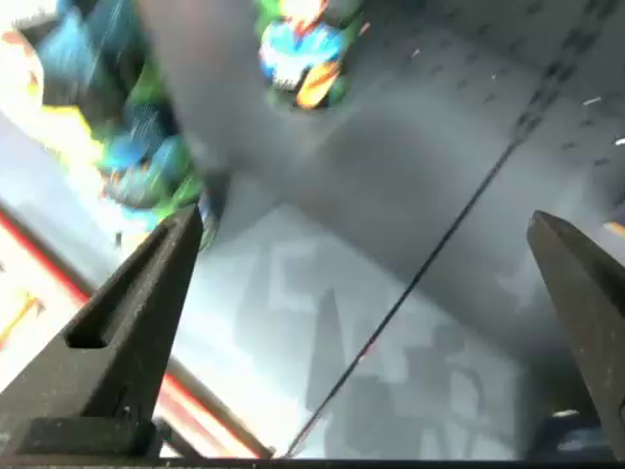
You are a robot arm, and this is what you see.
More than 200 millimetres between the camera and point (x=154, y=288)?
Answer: no
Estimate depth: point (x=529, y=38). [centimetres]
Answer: 29.2 centimetres
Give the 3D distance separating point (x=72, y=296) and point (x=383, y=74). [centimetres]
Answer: 30.1 centimetres
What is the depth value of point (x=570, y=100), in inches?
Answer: 11.9 inches
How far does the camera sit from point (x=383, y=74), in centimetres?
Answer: 38.2 centimetres
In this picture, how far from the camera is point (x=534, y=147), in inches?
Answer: 13.6 inches
